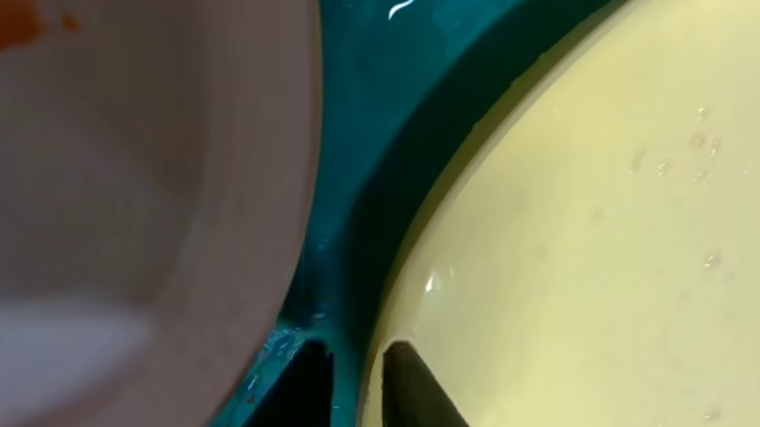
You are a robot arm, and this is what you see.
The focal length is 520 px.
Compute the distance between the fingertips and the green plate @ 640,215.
I'd put it at 64 millimetres.
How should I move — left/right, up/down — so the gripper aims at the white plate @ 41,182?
You'd go 49 millimetres to the left and 37 millimetres up.
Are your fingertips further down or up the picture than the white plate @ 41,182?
In the picture, the fingertips appear further down.
